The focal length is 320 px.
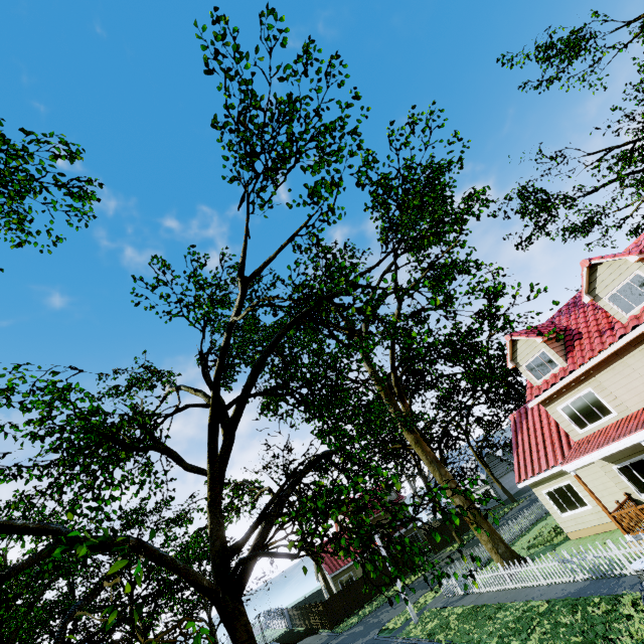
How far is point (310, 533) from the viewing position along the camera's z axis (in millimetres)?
5070

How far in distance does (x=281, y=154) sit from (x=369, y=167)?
5.46 feet

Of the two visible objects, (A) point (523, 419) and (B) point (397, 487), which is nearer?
(B) point (397, 487)

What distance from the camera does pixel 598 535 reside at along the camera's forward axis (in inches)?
625

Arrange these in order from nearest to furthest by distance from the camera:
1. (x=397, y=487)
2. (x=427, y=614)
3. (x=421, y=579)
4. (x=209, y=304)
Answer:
(x=397, y=487) < (x=209, y=304) < (x=427, y=614) < (x=421, y=579)

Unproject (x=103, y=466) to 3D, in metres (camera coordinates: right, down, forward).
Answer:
(-4.60, 3.04, 6.77)

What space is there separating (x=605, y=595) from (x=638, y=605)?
1897 mm

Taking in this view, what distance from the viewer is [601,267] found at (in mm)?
13383

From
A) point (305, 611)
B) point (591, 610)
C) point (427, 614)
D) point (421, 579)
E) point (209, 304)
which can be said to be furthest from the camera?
point (305, 611)

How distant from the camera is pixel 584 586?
12.5 meters

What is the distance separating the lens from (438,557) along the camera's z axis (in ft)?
112

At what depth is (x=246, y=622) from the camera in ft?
18.7

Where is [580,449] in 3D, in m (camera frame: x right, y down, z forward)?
(11.40, 5.62, 14.23)

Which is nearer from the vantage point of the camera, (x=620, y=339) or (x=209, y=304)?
(x=209, y=304)

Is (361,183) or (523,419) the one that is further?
(523,419)

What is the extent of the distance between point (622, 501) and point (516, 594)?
646 centimetres

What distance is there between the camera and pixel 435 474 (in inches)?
831

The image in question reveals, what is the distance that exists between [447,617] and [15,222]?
1092 inches

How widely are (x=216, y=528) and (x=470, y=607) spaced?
17.7 m

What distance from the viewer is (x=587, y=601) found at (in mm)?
11312

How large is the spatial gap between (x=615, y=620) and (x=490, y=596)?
8.62 meters

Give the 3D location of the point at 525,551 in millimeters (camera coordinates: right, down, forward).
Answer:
(12419, 14013, 19625)

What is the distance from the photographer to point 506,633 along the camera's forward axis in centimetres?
1253
